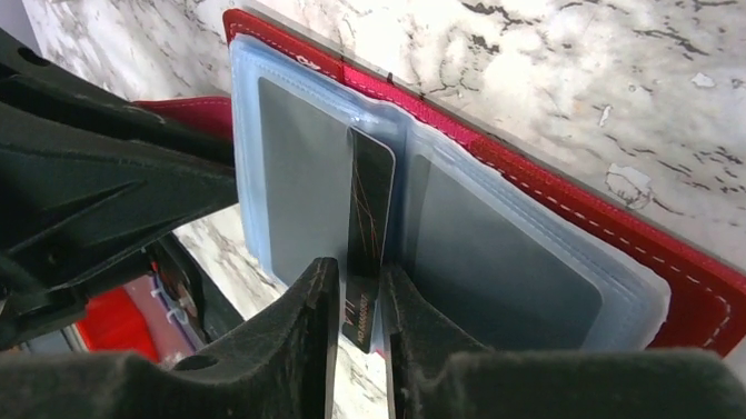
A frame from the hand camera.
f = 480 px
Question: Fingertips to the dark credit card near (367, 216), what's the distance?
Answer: roughly 0.024 m

